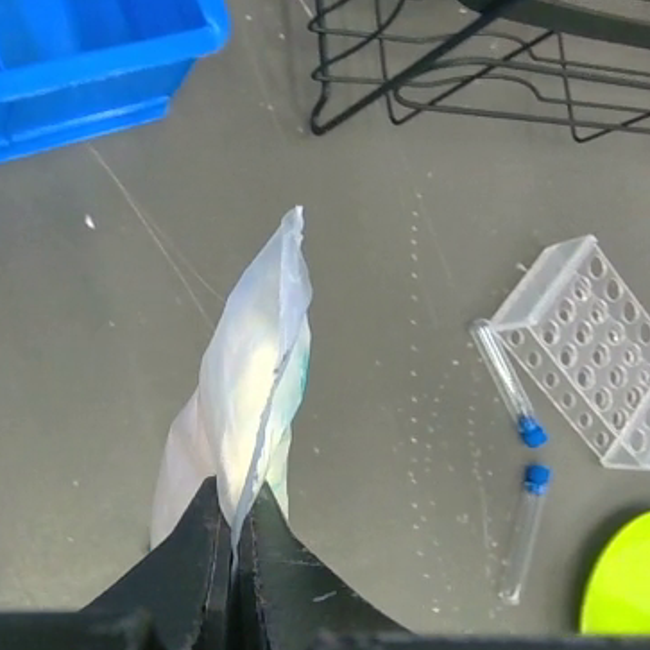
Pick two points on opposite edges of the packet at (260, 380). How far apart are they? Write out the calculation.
Real size ≈ 2.1 cm
Opposite edges: (200, 372), (304, 387)
Size in the image = √((304 − 200)² + (387 − 372)²) = 105 px
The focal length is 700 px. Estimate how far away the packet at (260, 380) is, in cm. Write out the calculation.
Distance from the camera = focal length × real size / size in the image = 700 × 2.1 / 105 = 14.0 cm
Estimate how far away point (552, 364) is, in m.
0.445
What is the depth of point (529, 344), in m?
0.438
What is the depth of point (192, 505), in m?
0.124
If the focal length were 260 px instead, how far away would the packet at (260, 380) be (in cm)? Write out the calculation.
Distance from the camera = focal length × real size / size in the image = 260 × 2.1 / 105 = 5.2 cm
